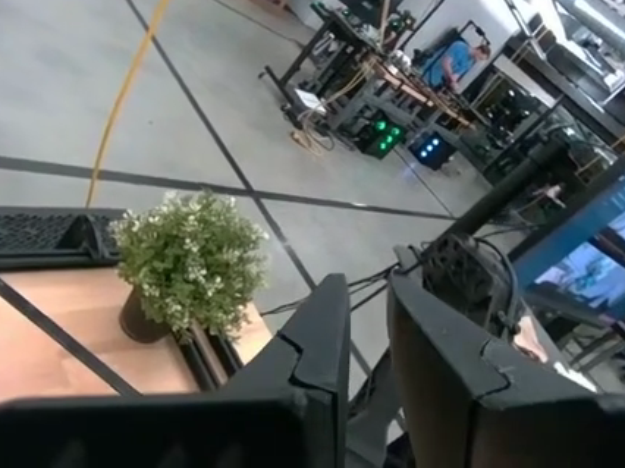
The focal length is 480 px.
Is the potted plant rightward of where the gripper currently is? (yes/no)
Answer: No.
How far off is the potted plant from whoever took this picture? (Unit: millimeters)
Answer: Depth: 514 mm.
